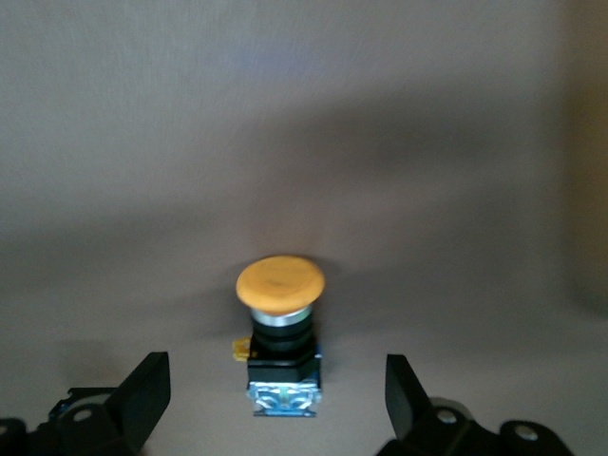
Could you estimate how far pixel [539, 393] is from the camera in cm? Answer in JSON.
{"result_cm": 20.8}
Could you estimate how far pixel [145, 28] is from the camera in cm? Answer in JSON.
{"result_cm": 14.2}
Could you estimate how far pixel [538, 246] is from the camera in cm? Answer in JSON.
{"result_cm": 17.3}
